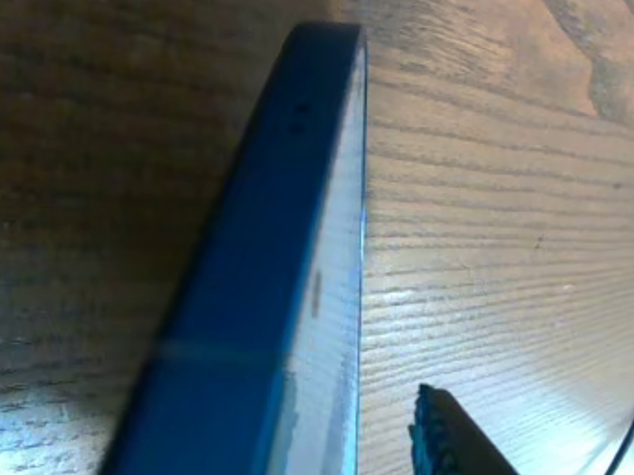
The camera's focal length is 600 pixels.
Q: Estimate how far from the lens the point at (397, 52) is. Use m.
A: 0.093 m
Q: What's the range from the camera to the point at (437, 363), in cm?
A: 15.5 cm
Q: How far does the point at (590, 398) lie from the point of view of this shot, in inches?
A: 11.0 in
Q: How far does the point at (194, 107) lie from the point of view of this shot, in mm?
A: 76 mm
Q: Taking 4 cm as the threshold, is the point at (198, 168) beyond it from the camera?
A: yep
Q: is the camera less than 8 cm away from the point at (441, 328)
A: nope
